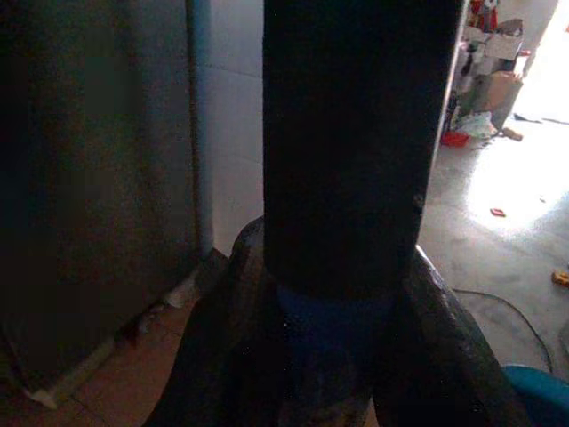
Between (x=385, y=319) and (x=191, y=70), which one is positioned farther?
(x=191, y=70)

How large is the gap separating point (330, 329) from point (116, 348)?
1.096m

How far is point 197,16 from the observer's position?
882mm

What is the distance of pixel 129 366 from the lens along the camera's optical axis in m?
0.950

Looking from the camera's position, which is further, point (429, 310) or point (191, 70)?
point (191, 70)

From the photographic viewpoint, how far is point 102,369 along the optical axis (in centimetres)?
93.6

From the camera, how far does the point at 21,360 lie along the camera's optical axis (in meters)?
0.742

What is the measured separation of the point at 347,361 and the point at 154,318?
3.708 feet

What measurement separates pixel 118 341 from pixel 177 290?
21.3 centimetres

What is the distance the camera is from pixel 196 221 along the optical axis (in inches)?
44.12

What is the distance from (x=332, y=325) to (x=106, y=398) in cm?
103.1

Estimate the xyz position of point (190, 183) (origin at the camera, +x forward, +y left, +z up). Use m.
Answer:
(1.046, 0.273, 0.074)

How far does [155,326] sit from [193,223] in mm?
320

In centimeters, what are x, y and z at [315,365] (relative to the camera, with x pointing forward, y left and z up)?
(6.8, -0.6, -2.9)

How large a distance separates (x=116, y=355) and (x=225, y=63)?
82.9cm

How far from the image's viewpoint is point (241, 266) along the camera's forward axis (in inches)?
2.56

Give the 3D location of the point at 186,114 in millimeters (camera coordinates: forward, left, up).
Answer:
(951, 260, 250)

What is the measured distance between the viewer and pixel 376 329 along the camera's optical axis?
2.57 inches

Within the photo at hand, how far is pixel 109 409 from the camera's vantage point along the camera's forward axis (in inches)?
33.93

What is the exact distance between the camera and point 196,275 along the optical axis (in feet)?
3.897
